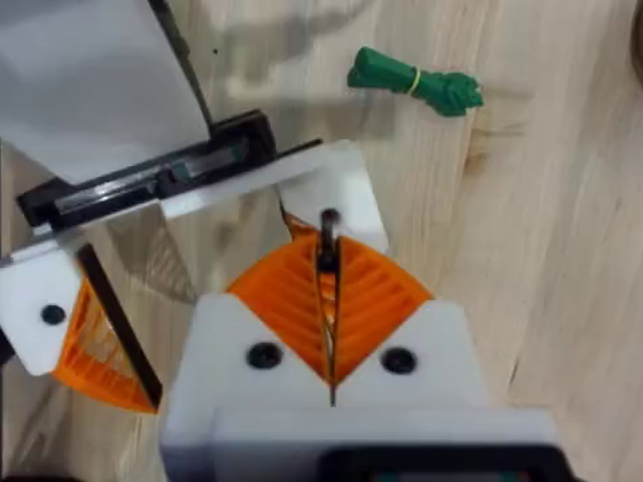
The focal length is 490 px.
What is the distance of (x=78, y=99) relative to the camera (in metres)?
0.138

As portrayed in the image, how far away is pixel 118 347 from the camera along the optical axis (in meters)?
0.233

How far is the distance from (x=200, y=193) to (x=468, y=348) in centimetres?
11.6

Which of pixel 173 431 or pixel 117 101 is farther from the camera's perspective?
pixel 117 101

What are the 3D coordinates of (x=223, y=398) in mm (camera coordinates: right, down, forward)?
(-25, 39, 123)

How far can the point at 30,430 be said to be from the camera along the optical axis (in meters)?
0.422

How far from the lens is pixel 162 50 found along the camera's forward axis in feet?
0.453

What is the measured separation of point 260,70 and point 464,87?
6.05 inches

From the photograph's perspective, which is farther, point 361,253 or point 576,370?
point 576,370

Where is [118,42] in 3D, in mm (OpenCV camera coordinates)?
(-52, -51, 125)

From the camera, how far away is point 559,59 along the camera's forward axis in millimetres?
393

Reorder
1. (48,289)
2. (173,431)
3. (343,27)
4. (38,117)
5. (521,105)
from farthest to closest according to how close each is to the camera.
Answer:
1. (521,105)
2. (343,27)
3. (48,289)
4. (38,117)
5. (173,431)

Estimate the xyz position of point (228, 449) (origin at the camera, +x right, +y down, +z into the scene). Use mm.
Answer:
(-19, 42, 99)

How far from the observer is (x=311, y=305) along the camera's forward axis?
166mm

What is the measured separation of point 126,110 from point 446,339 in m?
0.120

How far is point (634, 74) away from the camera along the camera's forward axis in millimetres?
403

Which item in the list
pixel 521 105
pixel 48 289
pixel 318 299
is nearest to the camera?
pixel 318 299

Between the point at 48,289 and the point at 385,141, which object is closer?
the point at 48,289

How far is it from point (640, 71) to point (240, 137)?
376mm

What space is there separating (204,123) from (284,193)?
0.162ft

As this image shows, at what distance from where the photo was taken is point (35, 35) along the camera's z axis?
112 millimetres

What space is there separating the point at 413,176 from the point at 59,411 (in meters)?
0.362

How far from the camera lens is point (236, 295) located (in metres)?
0.165
